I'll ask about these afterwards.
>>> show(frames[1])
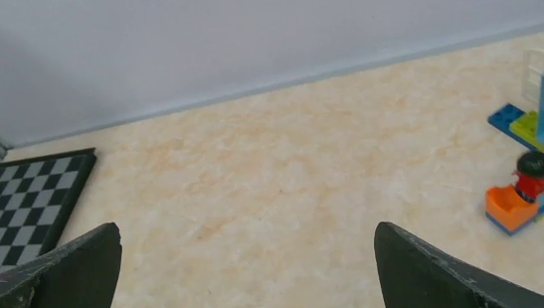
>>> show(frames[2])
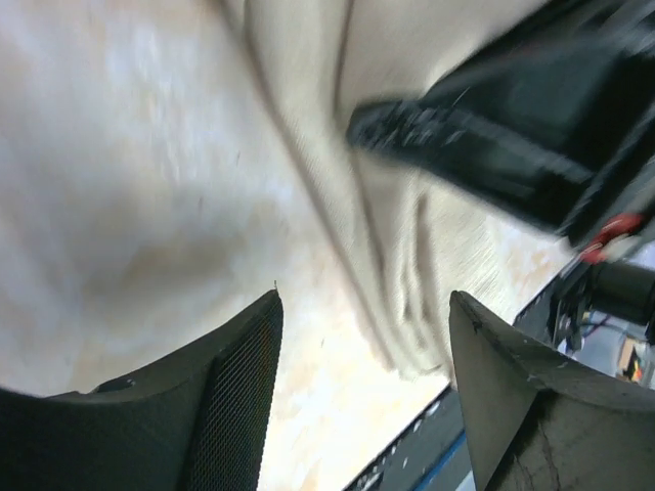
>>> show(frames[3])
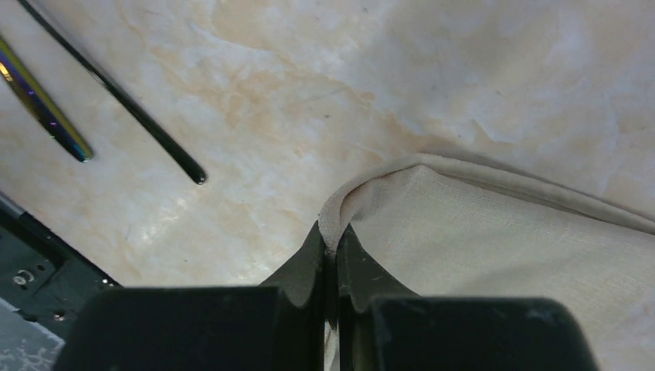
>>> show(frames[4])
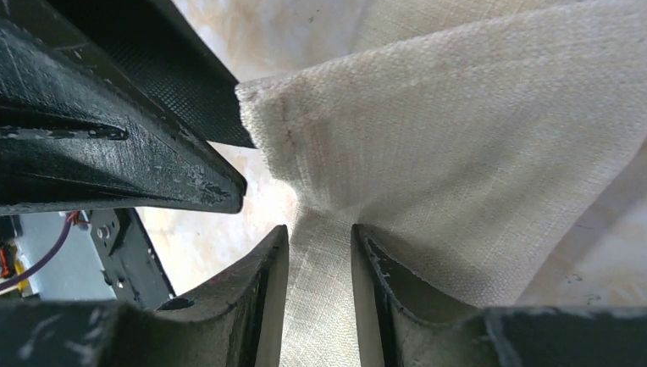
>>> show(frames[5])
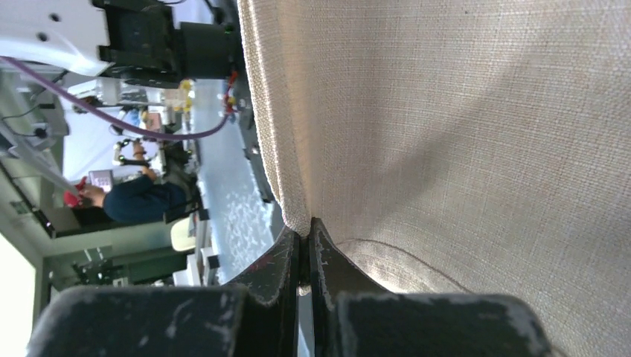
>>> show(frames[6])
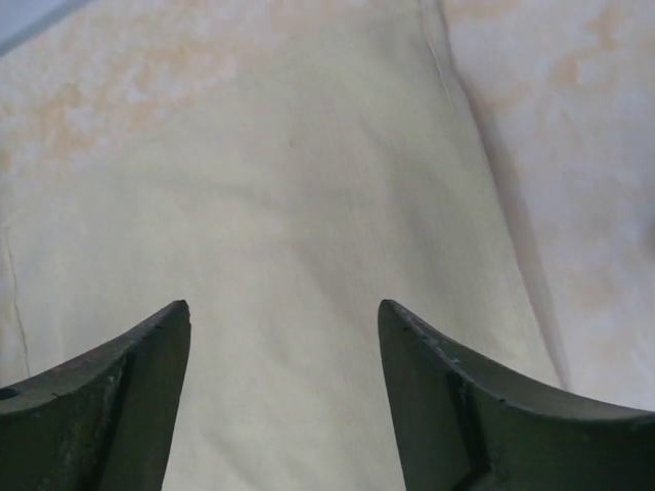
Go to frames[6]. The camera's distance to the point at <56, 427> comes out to 0.06 m.
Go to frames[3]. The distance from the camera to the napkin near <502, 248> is 0.20 m.
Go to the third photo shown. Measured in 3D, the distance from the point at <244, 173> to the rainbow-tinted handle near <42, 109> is 0.14 m.
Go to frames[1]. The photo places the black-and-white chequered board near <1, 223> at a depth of 0.73 m.
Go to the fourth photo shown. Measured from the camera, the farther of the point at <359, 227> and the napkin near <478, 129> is the point at <359, 227>.
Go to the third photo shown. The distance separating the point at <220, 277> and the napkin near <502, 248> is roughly 0.21 m.
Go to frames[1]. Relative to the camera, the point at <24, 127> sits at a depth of 0.90 m.
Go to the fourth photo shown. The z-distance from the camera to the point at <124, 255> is 0.35 m.
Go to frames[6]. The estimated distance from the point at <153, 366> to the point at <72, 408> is 0.04 m.
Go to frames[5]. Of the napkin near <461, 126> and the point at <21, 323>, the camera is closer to the napkin near <461, 126>.
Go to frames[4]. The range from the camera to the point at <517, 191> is 0.11 m.
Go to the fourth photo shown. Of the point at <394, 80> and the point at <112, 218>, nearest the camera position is the point at <394, 80>.
